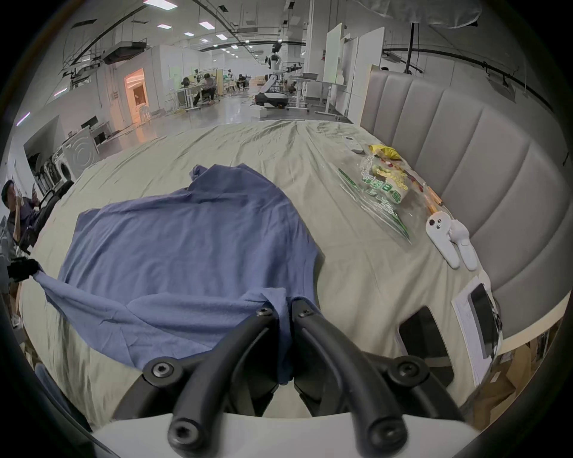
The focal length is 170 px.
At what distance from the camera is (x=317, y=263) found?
25.0cm

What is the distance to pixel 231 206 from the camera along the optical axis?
1.027ft

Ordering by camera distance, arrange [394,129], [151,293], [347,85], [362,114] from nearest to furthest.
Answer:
[151,293], [394,129], [362,114], [347,85]

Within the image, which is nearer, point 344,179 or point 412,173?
point 344,179

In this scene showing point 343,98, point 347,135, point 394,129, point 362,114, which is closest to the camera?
point 394,129

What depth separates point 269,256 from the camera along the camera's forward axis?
0.793 feet

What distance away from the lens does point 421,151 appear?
41.2cm

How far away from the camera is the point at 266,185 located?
0.337 meters

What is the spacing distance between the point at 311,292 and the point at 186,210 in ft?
0.924

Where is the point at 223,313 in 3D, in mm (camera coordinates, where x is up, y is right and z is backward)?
(-103, -77, -181)

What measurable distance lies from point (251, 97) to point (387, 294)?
5.525 meters

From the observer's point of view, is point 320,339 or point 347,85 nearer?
point 320,339

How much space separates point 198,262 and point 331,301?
20.6cm

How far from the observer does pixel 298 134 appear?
598mm

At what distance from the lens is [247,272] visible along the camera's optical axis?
0.767 feet

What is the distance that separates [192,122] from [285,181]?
11.972ft

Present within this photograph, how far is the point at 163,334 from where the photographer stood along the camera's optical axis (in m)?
0.155

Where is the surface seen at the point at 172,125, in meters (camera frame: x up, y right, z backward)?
(2.264, -2.496, -2.699)

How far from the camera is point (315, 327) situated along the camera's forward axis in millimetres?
72

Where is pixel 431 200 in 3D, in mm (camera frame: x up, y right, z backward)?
(82, 410, -362)

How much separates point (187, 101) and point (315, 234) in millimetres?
6056

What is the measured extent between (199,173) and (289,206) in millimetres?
221

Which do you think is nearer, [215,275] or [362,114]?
[215,275]
